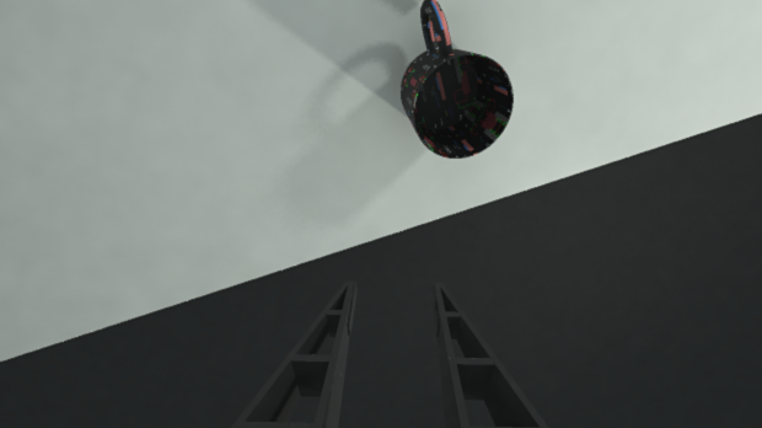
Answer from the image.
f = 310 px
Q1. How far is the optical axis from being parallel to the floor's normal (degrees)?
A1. 32

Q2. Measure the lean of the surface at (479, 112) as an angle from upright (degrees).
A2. 1

